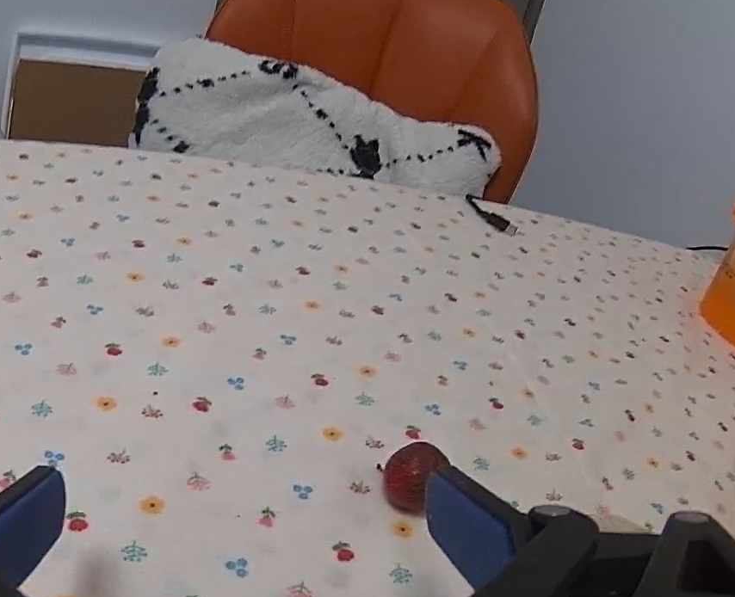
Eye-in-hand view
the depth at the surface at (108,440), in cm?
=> About 20.8 cm.
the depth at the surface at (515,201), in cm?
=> About 175.9 cm.
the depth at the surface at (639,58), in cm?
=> About 132.8 cm.
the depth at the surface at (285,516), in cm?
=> About 20.9 cm.
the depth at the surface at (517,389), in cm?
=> About 31.6 cm.
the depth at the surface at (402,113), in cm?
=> About 90.2 cm.
